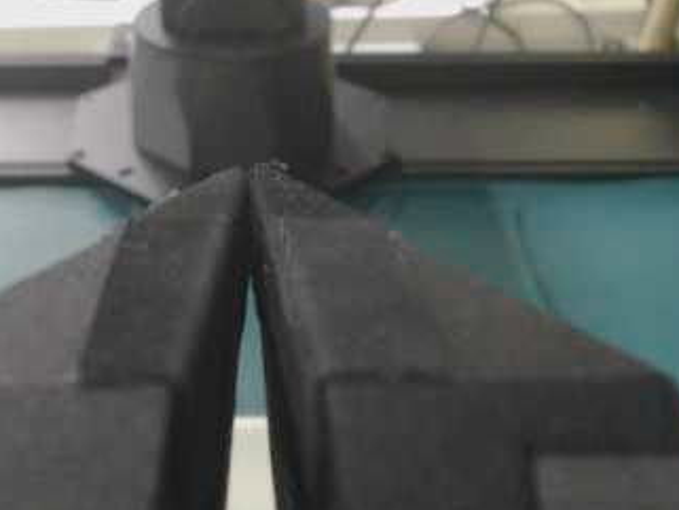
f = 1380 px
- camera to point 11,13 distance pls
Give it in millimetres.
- around 1104 millimetres
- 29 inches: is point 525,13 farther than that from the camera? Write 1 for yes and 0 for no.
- 1
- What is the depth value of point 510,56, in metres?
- around 0.942 metres
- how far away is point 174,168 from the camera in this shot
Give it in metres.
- around 0.768 metres
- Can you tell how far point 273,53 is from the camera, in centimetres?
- around 72.9 centimetres
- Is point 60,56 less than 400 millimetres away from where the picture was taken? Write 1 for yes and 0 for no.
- 0
